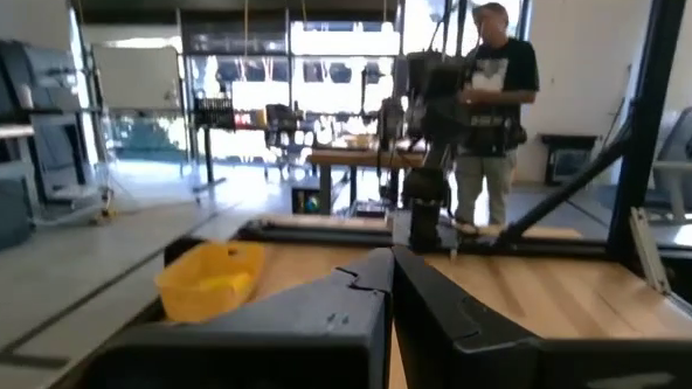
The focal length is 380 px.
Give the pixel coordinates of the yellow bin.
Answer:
(213, 280)

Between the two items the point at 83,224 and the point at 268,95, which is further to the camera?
the point at 268,95

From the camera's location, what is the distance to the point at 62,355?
5.514ft

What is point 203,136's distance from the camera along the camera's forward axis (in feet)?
14.637

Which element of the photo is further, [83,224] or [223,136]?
[223,136]

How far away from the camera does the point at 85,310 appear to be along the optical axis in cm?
203.5

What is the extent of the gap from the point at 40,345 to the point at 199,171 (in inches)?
116.89

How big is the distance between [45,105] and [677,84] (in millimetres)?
5928

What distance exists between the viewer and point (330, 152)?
2073 millimetres

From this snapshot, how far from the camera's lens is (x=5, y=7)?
3.405 metres

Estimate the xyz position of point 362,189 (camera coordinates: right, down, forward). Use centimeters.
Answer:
(15.3, -4.1, 340.6)

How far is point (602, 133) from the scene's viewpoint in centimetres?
404.9

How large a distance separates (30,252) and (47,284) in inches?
24.94

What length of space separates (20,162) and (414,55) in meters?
3.584

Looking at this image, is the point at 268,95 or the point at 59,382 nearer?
the point at 59,382

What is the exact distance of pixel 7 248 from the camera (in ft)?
9.147

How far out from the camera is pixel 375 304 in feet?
0.228

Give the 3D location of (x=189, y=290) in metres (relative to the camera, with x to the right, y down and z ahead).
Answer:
(-0.192, 0.118, 0.466)
